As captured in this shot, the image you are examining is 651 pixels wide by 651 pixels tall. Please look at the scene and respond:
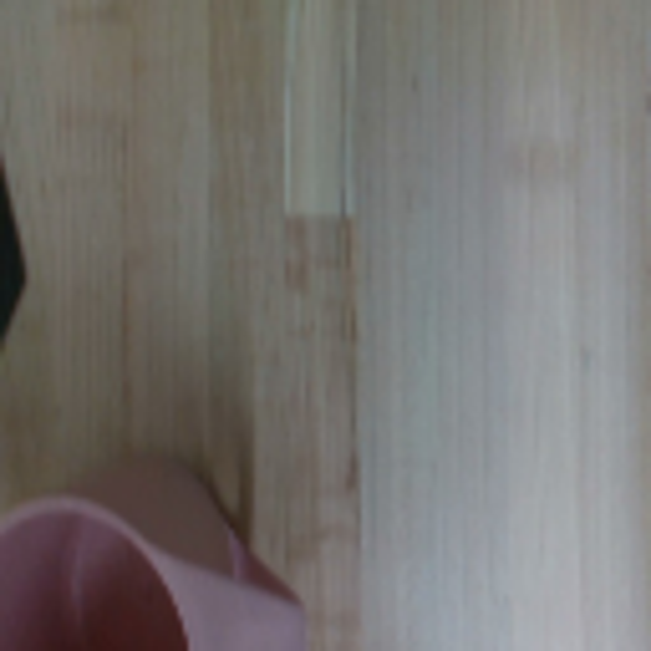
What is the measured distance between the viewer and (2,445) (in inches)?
11.26

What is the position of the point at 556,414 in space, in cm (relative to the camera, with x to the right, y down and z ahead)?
(10.4, 3.1, 28.4)

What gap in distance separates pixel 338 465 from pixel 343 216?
0.084 m

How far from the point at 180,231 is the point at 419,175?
0.359 ft

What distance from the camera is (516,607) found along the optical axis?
0.285 metres

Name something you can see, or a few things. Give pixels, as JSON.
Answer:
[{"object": "pink cup", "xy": [114, 572]}]

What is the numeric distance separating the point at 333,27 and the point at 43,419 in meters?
0.186

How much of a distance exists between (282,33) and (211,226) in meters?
0.072

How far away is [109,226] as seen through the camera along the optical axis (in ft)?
0.935

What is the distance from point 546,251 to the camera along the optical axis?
0.281 meters

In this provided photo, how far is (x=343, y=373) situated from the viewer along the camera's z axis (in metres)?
0.284

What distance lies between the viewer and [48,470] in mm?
287

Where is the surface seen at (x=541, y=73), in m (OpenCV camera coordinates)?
(0.096, -0.083, 0.281)

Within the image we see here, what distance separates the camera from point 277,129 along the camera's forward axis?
0.283 metres

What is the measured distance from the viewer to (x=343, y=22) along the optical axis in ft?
0.926
